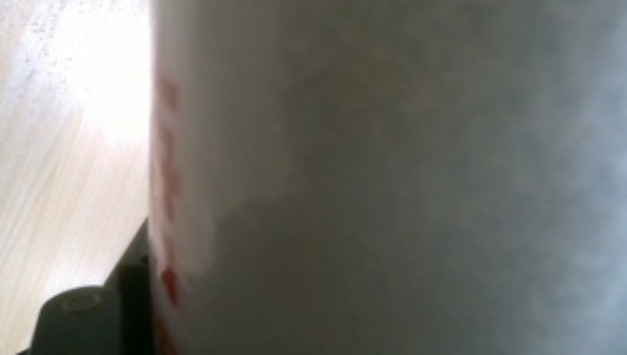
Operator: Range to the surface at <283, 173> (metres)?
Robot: about 0.055 m
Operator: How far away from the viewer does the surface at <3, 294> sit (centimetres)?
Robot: about 25.6 cm
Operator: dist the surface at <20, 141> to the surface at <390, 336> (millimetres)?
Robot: about 234 mm
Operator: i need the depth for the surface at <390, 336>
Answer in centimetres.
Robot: about 5.7 cm
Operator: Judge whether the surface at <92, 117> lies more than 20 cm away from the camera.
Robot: yes
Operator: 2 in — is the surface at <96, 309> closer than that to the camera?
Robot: no
